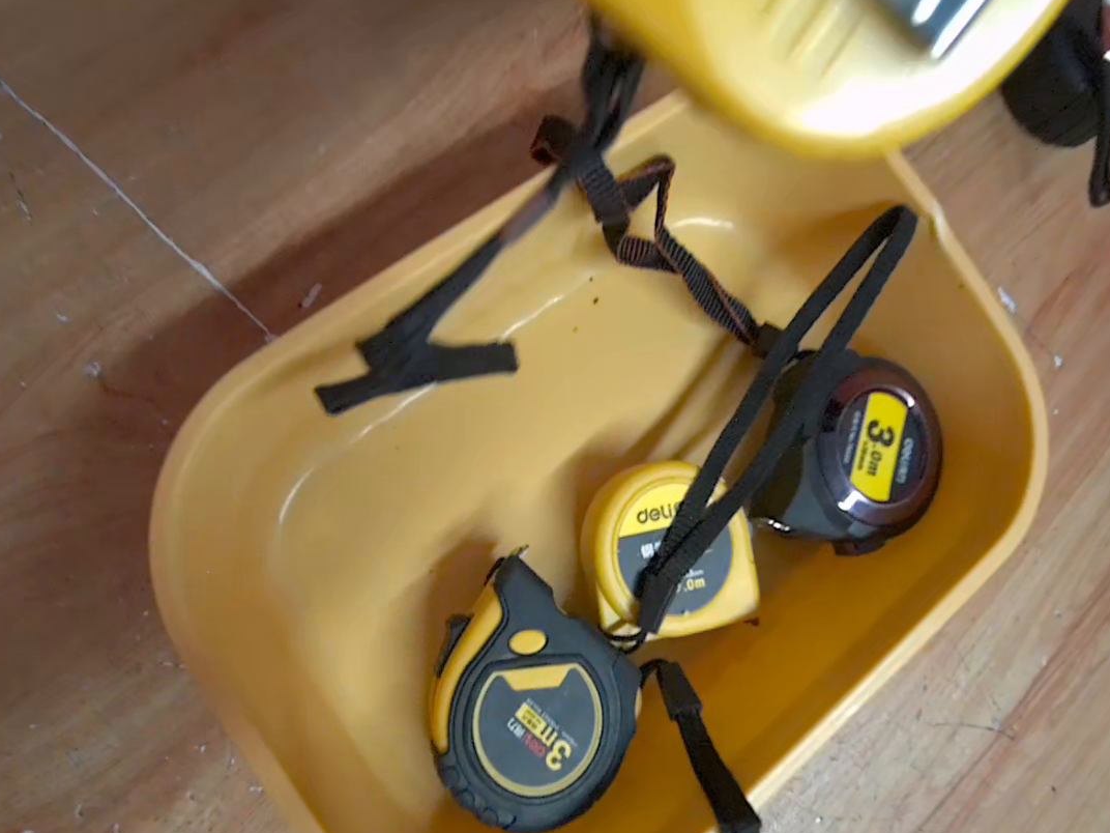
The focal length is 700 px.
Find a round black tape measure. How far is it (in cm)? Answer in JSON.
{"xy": [851, 488], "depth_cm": 23.6}
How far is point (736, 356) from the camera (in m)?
0.275
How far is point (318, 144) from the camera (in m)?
0.253
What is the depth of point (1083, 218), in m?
0.327
